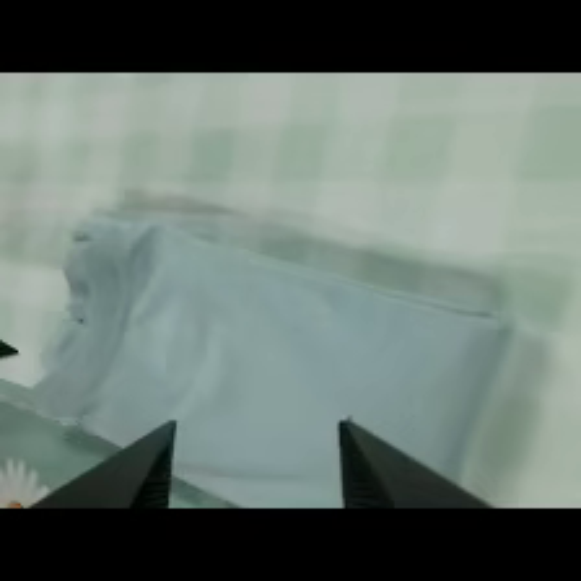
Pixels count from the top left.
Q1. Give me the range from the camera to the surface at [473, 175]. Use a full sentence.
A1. The picture puts the surface at [473, 175] at a depth of 32.5 centimetres.

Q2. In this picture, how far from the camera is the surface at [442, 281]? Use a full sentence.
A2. The z-distance from the camera to the surface at [442, 281] is 33.2 centimetres.

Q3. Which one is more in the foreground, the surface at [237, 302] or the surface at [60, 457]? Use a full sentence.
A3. The nearer to the camera, of the surface at [237, 302] and the surface at [60, 457], is the surface at [237, 302].

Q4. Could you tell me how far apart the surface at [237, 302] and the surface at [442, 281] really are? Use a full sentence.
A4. In the real scene, the surface at [237, 302] and the surface at [442, 281] are separated by 14.7 centimetres, point to point.

